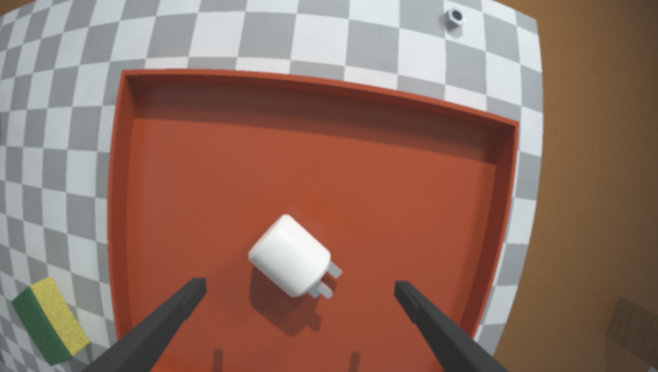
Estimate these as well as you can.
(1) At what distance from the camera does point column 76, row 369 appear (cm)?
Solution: Roughly 21.3cm
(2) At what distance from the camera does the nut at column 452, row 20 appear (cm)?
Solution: Roughly 20.7cm
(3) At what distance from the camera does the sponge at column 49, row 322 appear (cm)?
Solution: Roughly 17.3cm
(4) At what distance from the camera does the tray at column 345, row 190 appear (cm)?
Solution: Roughly 21.6cm
